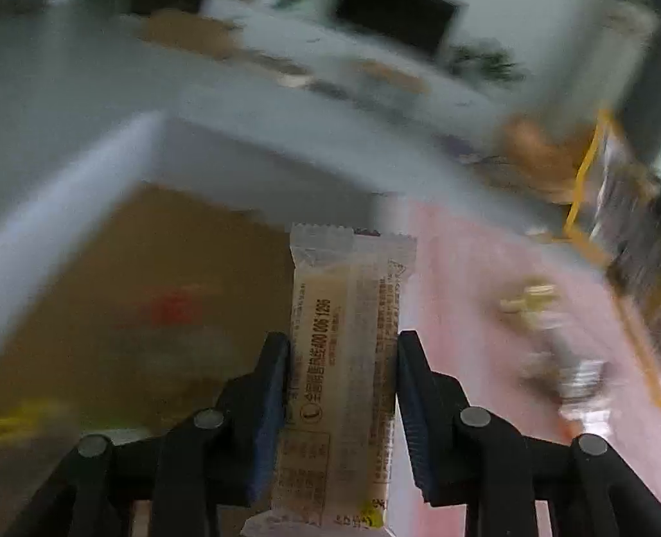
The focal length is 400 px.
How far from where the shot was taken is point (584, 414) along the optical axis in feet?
1.328

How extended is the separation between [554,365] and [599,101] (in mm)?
2570

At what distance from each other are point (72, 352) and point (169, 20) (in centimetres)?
264.0

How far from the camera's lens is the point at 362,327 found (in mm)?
110

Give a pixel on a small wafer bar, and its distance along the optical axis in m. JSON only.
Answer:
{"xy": [343, 373], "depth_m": 0.105}

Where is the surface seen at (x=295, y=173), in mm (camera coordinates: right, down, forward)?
(-37, -101, 414)

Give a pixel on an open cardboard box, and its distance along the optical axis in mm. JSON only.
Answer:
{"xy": [92, 315], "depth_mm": 285}

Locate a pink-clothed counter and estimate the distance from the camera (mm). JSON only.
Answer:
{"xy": [478, 315], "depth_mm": 474}

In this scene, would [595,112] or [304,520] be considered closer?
[304,520]

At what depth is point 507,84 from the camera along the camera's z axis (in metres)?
2.449

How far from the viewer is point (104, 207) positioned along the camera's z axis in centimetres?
35.8

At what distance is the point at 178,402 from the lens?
26.7 cm

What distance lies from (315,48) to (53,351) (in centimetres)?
263.3

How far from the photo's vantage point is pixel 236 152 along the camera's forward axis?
16.00 inches

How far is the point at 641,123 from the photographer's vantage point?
1881 millimetres

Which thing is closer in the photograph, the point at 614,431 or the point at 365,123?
the point at 614,431

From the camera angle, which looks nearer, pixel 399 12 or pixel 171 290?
pixel 171 290

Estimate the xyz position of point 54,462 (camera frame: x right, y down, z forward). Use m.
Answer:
(-0.185, 0.133, 0.194)

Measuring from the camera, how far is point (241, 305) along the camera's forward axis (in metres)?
0.355

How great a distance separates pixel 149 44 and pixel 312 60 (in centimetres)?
117.3
